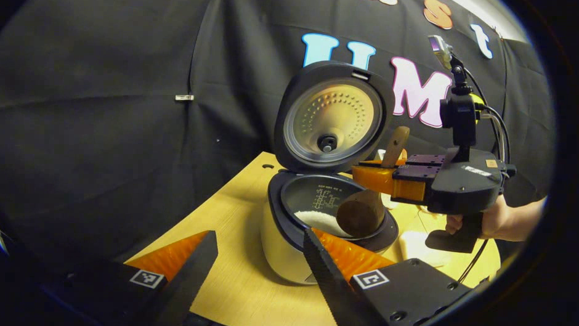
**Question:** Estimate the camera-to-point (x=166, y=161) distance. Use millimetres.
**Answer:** 759 mm.

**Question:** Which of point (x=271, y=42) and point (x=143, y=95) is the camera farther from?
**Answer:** Point (x=271, y=42).

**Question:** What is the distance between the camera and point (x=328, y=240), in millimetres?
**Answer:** 131 mm.

